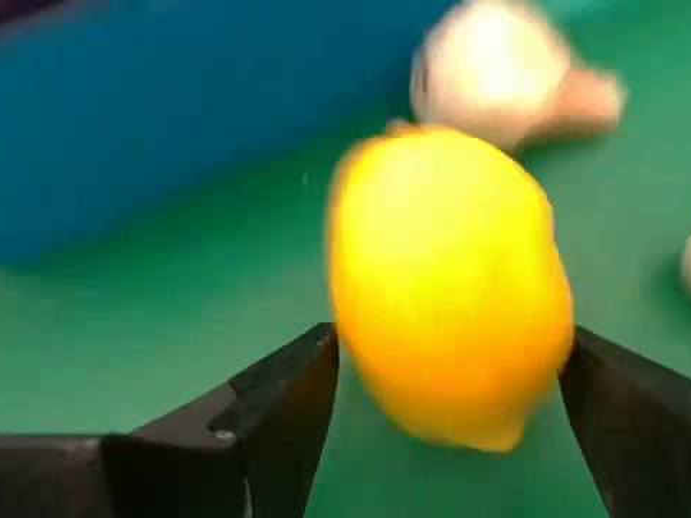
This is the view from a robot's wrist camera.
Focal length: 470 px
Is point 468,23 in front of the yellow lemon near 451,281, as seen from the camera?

No.

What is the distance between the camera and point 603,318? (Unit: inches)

4.9in.

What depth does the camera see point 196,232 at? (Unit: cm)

15.0cm.

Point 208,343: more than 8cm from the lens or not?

Yes.

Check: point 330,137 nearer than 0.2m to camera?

Yes.

